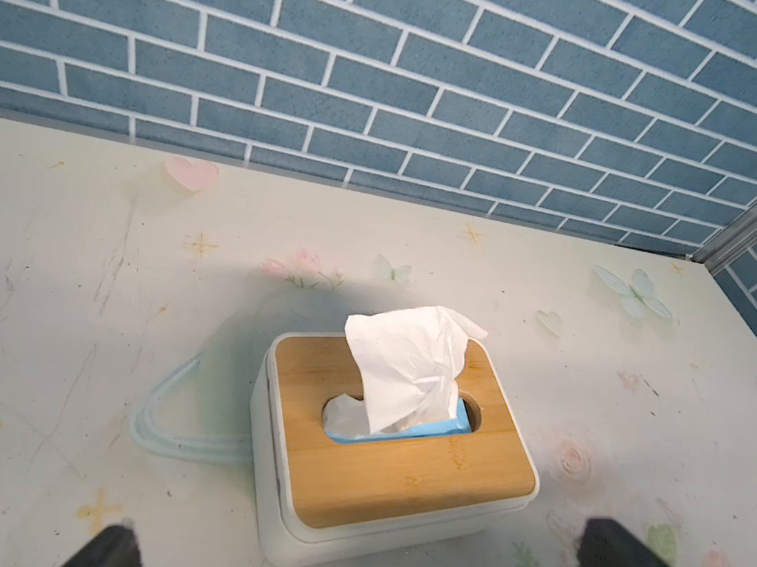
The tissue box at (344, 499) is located 7.1 in from the end effector's fingertips.
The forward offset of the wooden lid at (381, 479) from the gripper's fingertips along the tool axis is 5.1 in.
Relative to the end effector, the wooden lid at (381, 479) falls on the right.
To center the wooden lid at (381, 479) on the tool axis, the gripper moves 0.5 in to the right and 5.6 in down.
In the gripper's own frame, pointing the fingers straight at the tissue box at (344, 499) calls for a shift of 0.3 in to the left and 5.5 in down.
